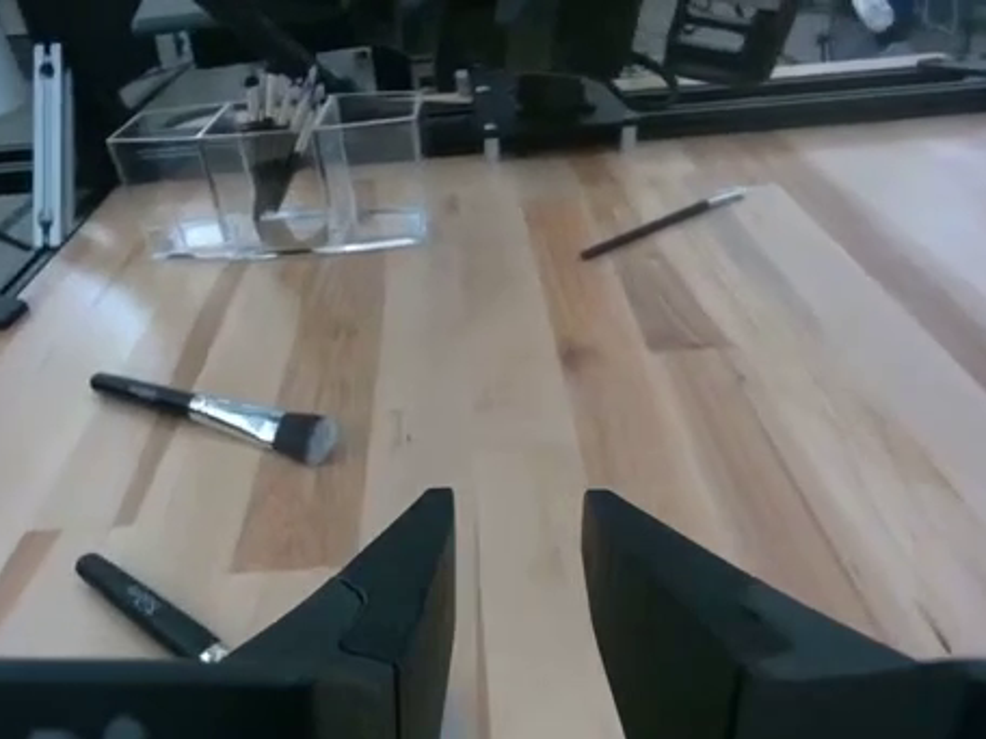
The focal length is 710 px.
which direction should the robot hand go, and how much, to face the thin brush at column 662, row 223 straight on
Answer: Move 0.119 metres to the right and 0.001 metres up to align with the thin brush at column 662, row 223.
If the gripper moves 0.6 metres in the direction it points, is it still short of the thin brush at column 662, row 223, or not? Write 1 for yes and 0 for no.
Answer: 0
